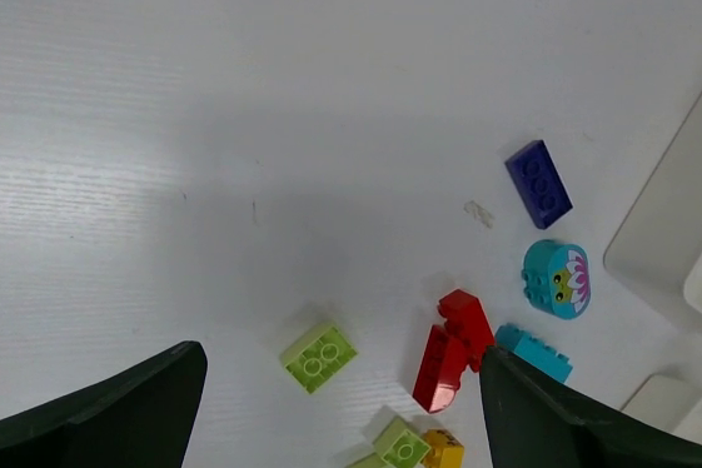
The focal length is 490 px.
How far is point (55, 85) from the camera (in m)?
0.283
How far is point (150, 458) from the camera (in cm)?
11.4
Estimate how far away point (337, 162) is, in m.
0.343
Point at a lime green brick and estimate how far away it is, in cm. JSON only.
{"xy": [322, 352], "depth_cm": 34.9}
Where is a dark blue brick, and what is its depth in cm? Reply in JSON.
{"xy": [542, 189], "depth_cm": 38.9}
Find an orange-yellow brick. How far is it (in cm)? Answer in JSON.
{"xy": [444, 458], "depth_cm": 39.5}
